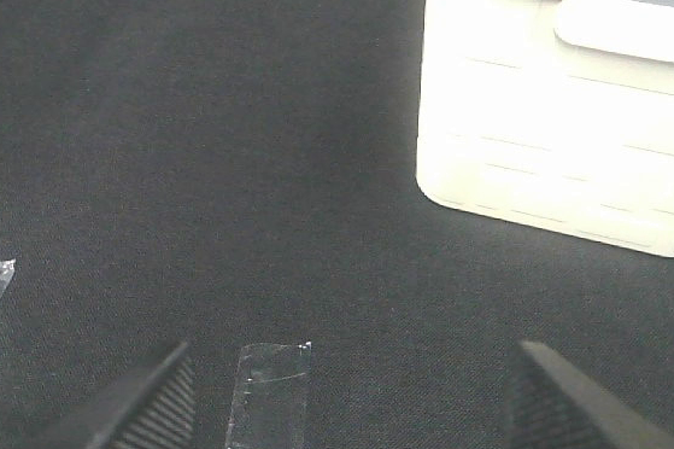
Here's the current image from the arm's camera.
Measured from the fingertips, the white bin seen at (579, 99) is 27.5 cm away.
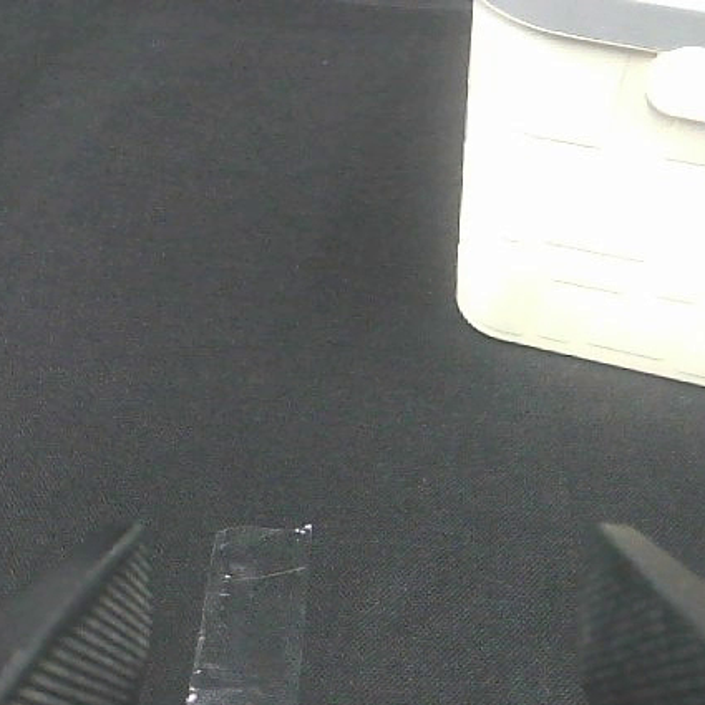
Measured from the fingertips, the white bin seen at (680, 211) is 28.0 cm away.
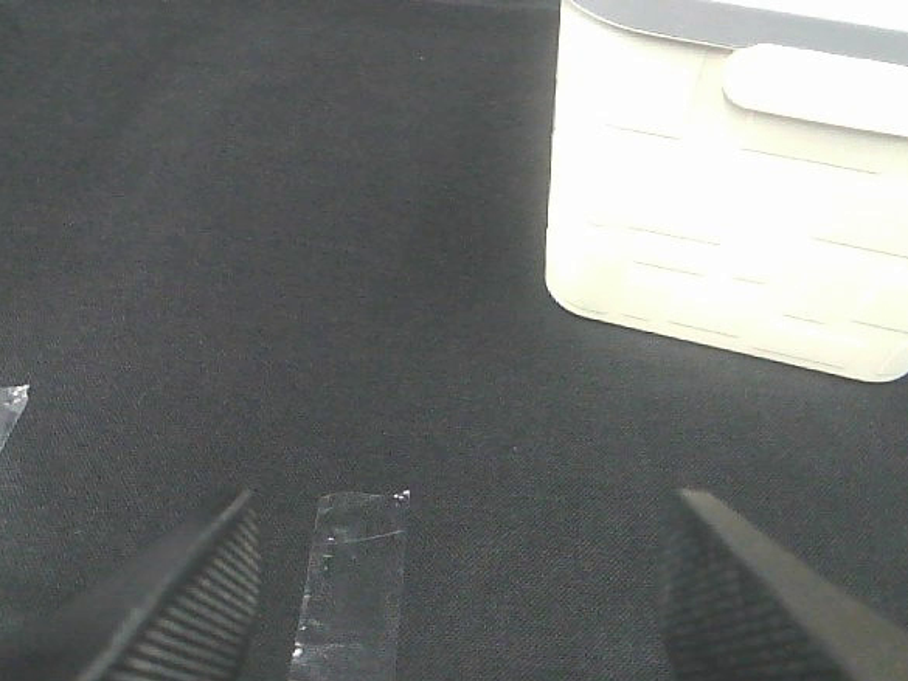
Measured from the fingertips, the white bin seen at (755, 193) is 27.9 cm away.
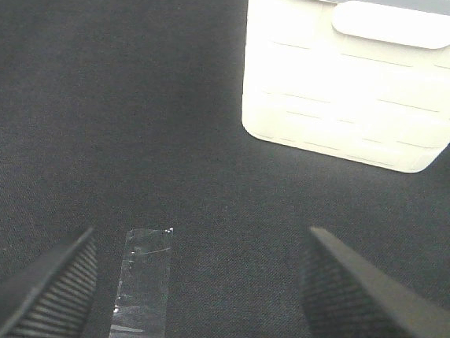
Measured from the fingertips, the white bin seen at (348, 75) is 27.7 cm away.
